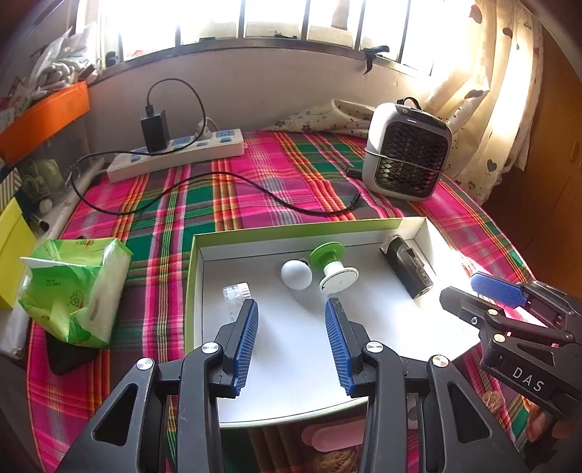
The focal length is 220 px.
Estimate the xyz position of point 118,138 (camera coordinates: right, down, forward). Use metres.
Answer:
(-0.402, -0.256, 0.362)

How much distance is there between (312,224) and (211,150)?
0.241m

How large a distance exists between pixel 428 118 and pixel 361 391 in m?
0.297

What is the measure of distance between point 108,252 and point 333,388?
0.660 ft

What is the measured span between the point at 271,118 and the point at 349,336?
50.7 centimetres

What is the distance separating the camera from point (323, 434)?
0.316ft

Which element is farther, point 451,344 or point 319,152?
point 319,152

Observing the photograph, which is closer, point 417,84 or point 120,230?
point 120,230

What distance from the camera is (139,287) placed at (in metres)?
0.174

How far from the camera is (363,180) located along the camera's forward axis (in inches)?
11.66

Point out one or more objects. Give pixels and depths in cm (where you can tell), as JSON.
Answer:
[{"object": "green tissue pack", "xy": [76, 287]}, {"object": "white ball", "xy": [296, 275], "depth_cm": 17.7}, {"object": "white cap", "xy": [245, 290], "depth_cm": 15.7}, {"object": "small grey fan", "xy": [407, 153], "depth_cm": 24.1}, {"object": "loose black cable", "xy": [265, 190]}]

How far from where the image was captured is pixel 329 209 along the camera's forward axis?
0.267 m

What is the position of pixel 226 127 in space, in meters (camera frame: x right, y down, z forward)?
(-0.146, -0.274, 0.444)

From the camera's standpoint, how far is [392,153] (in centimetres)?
24.5

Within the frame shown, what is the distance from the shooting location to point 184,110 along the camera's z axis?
388 millimetres

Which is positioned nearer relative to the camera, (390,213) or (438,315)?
(438,315)

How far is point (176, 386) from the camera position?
0.062 metres

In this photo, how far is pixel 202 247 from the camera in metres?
0.186
